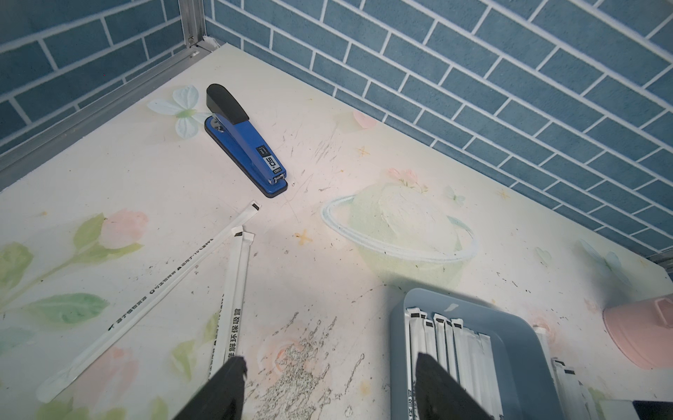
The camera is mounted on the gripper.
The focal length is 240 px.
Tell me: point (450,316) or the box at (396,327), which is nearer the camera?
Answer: It's the box at (396,327).
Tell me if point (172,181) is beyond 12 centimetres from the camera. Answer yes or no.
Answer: Yes.
